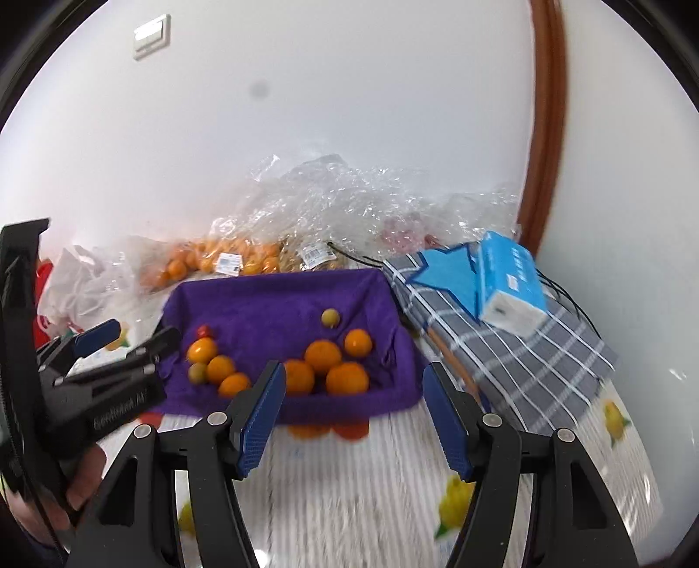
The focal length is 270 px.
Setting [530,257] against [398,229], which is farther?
[398,229]

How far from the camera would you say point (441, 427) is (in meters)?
0.085

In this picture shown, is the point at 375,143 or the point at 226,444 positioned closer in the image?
the point at 226,444

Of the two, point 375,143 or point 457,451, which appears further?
point 375,143

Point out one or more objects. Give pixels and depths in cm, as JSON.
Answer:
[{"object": "bags", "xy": [245, 258], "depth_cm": 43.4}]

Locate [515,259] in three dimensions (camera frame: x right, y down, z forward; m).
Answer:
(0.230, -0.055, 0.332)

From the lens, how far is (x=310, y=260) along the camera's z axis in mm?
425

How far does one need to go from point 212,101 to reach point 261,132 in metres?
0.124

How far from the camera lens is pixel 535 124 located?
15.44 inches

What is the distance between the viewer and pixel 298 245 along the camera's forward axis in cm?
44.0

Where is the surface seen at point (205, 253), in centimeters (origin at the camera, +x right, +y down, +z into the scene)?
(-28.3, -8.5, 45.4)

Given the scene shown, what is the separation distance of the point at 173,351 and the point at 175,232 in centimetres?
46.2

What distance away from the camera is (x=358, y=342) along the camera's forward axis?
299 millimetres

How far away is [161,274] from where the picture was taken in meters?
0.394

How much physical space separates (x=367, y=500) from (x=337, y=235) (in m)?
0.386

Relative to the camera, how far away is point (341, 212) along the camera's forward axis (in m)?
0.464

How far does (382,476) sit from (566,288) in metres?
0.540

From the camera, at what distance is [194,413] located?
24.0 cm
